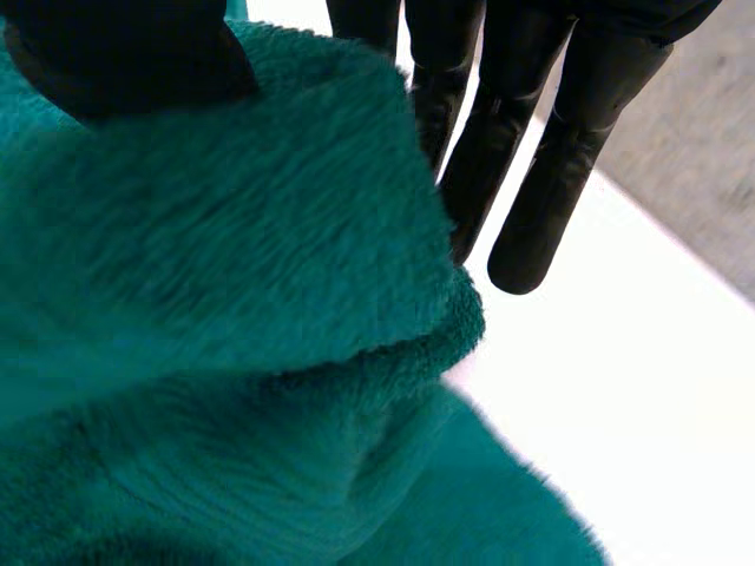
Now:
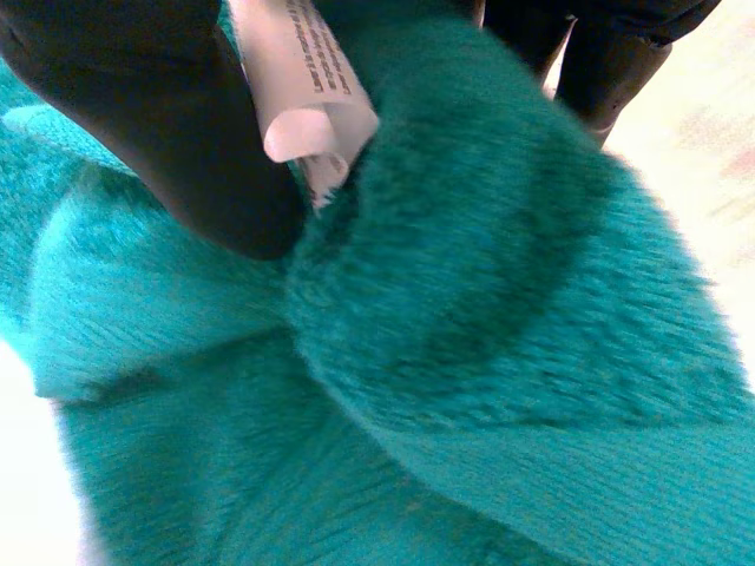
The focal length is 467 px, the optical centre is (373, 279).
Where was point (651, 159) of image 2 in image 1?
out of view
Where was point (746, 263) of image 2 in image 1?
out of view
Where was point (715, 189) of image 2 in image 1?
out of view
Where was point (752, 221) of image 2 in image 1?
out of view
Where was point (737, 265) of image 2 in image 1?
out of view
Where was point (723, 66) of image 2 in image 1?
out of view
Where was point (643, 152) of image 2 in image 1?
out of view
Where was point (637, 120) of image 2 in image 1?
out of view
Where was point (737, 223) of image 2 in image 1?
out of view
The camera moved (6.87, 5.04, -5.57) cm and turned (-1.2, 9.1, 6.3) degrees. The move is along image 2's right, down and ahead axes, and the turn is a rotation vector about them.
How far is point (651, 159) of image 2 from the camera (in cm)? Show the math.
In image 1: out of view, so can't triangulate
Depth by eye: about 52.7 cm
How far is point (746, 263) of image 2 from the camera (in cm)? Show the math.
In image 1: out of view, so can't triangulate
Depth by eye: about 51.0 cm
